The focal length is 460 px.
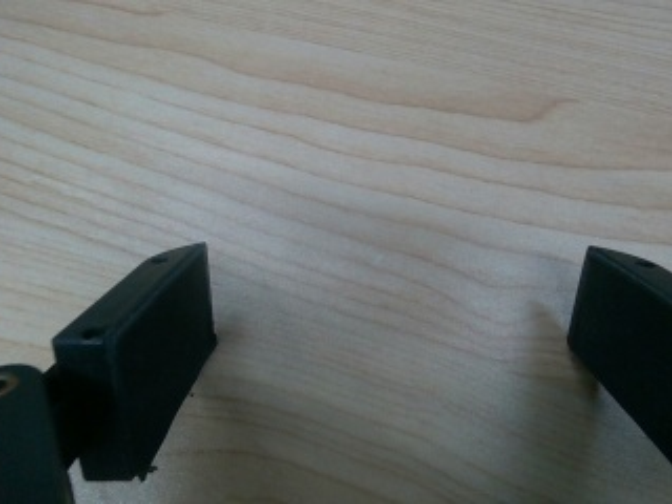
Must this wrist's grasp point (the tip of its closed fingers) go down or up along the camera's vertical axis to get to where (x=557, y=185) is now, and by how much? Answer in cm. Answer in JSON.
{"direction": "up", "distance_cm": 2.5}

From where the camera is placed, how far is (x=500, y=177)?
12.3 cm

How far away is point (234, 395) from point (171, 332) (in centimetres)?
3.7

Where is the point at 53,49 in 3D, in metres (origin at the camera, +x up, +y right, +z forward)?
(0.066, -0.092, 0.149)

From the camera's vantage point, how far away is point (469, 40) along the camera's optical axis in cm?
14.6

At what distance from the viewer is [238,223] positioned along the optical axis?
123 mm

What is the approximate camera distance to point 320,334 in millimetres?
112

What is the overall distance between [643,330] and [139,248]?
0.114 metres

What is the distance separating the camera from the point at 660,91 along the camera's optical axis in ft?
0.444

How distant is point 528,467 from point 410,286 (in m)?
0.049

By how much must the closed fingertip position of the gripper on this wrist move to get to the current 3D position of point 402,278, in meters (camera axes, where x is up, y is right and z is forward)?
(0.000, 0.006, 0.004)

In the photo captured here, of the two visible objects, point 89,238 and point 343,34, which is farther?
point 343,34

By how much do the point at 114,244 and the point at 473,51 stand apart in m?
0.122

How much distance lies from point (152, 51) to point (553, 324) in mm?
144

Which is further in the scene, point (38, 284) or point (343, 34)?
point (343, 34)

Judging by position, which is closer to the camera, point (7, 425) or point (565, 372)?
point (7, 425)

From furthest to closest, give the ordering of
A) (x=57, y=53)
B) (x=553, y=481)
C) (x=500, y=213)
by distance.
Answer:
1. (x=57, y=53)
2. (x=500, y=213)
3. (x=553, y=481)

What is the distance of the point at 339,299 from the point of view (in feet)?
0.378

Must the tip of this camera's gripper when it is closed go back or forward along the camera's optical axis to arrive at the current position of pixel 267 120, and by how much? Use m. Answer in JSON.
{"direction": "forward", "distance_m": 0.021}

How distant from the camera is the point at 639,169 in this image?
0.126 m

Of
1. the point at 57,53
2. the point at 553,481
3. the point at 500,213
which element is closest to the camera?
the point at 553,481

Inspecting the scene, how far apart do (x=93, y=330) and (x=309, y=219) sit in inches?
2.69

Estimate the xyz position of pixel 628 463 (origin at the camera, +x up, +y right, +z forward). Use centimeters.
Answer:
(-4.7, 6.6, 10.0)

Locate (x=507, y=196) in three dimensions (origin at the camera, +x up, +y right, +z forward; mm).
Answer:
(15, 46, 122)

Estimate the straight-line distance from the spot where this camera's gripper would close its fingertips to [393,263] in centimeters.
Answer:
0.8

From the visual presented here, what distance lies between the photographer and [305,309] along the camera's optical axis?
0.376ft

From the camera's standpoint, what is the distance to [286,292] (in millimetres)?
116
